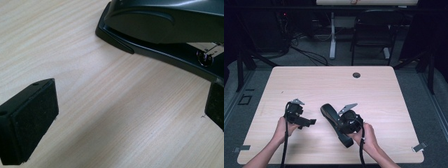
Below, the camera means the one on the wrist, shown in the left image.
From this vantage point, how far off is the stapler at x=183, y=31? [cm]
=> 13.8 centimeters
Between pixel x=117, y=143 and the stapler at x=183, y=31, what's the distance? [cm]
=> 12.3 centimeters
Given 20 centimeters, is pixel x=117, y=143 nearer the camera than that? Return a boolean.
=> True
